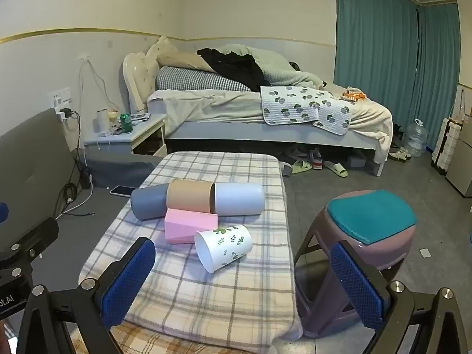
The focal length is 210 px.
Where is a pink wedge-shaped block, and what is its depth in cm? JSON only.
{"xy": [189, 225], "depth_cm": 35.7}
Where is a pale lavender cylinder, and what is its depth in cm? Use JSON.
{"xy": [240, 199], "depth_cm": 42.4}
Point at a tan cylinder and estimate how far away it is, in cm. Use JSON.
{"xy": [191, 196], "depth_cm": 40.1}
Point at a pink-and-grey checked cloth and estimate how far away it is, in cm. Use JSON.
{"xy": [210, 298], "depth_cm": 28.7}
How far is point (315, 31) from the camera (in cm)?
223.0
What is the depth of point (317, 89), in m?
1.607
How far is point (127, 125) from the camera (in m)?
1.025
